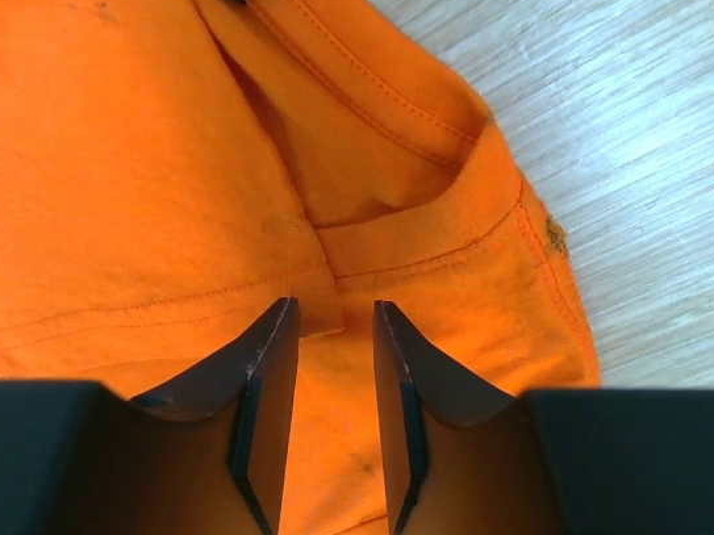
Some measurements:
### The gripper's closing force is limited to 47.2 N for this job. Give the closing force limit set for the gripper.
The closing force limit is 47.2 N.

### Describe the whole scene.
A bright orange piece of clothing with stitched hems lies loosely folded on a pale, wood-grained surface. Two dark gripper fingers reach in from the bottom edge, with their tips over the fabric.

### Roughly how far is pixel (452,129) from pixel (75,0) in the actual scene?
Approximately 10.7 centimeters.

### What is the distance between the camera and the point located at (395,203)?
Approximately 14.3 centimeters.

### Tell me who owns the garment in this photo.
Can't tell from the photo.

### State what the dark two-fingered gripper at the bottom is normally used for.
It is normally used for grasping and holding objects.

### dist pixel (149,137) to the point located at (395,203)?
Approximately 7.4 centimeters.

